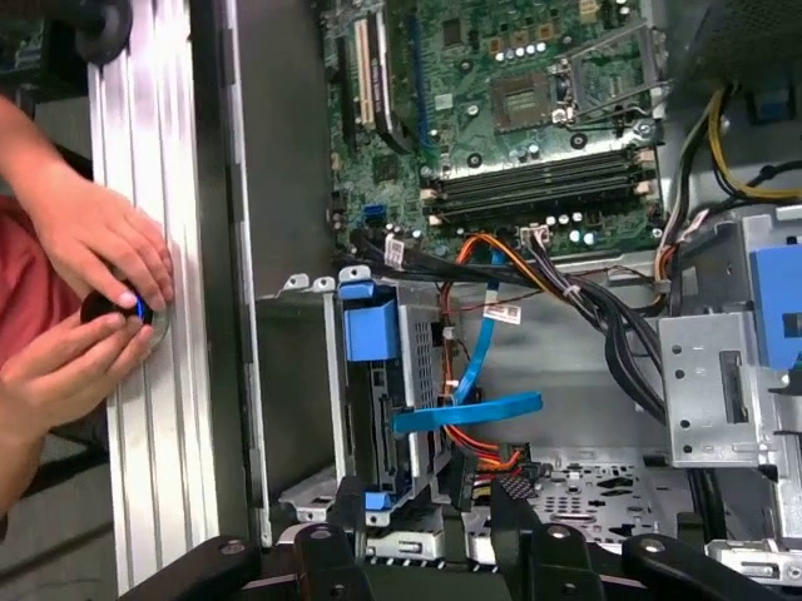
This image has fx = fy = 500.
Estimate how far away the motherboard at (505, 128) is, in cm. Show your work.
True size ≈ 25.0 cm
Opposite edges: (331, 128), (658, 128)
Apparent size = 658 - 331 = 327 px
Distance from the camera = focal length * true size / apparent size = 500 * 25.0 / 327 = 38.2 cm
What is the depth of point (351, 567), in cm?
9.7
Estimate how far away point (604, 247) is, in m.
0.346
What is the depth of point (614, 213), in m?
0.344
